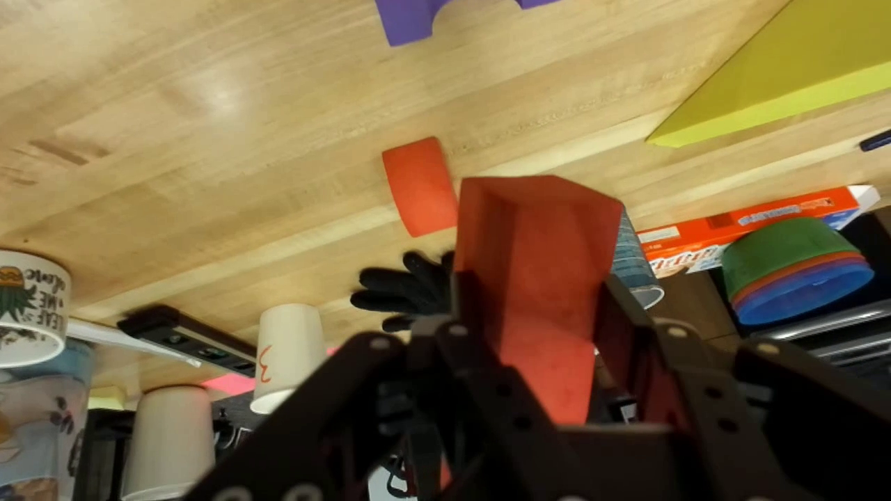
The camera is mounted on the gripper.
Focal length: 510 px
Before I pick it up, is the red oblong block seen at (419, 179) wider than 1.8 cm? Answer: yes
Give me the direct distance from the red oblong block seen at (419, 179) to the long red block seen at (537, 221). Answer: 18.6 cm
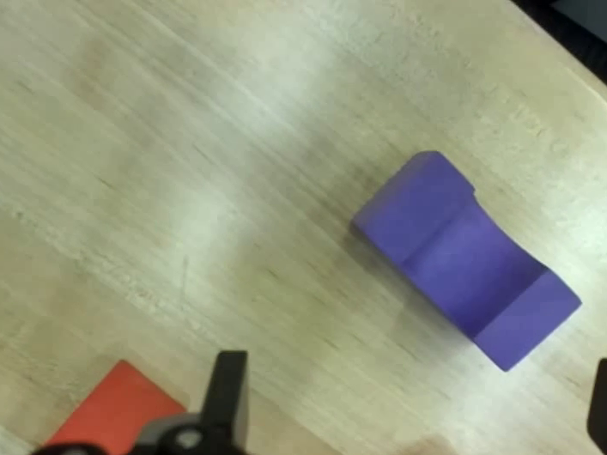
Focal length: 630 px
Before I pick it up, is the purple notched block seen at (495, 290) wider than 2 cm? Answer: yes
